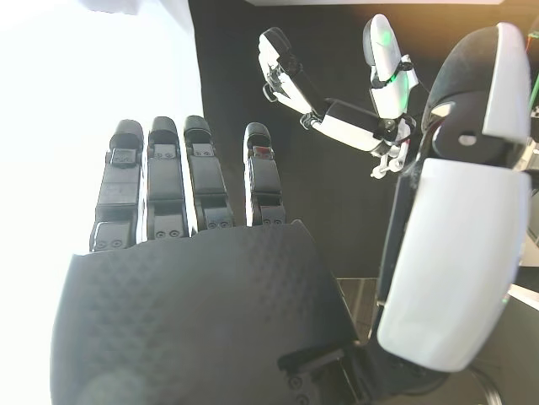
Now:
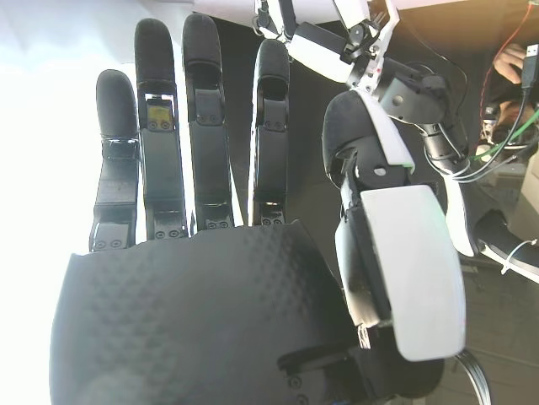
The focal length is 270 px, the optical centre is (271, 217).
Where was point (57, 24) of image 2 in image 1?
out of view
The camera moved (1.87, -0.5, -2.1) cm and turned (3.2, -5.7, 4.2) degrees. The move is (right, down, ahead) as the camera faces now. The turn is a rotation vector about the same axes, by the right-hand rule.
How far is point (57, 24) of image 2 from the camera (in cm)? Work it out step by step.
In image 1: out of view, so can't triangulate
Estimated depth ≈ 38.1 cm
